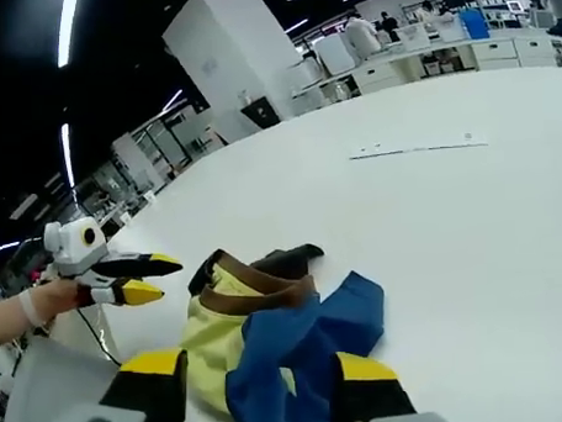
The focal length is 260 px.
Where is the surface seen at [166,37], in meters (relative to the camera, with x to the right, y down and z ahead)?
(-1.469, -2.437, 2.747)

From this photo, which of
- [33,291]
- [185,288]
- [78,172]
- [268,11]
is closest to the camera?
[33,291]

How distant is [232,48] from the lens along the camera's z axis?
8.150ft

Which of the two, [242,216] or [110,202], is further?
[110,202]

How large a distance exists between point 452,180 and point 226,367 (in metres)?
0.36

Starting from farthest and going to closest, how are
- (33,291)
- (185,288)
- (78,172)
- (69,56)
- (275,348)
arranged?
1. (78,172)
2. (69,56)
3. (185,288)
4. (33,291)
5. (275,348)

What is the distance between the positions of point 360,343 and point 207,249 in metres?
0.40

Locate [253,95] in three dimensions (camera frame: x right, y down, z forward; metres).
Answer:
(-0.291, -1.338, 2.790)

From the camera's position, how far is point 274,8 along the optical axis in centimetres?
414.8

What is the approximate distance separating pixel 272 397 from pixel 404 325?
0.13 meters

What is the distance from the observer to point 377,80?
2.00 metres

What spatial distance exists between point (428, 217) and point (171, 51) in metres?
3.79

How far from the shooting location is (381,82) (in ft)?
6.51

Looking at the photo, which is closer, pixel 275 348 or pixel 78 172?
pixel 275 348

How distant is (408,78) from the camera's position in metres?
2.09

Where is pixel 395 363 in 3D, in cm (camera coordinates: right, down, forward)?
(9.7, 12.1, 17.2)

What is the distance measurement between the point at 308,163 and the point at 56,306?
0.61m

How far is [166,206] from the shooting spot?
114.5 cm

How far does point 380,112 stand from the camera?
2.333 feet

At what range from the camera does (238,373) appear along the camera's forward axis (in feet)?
0.44

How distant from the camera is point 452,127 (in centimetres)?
42.7

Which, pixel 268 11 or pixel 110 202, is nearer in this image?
pixel 268 11

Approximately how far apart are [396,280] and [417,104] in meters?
0.60
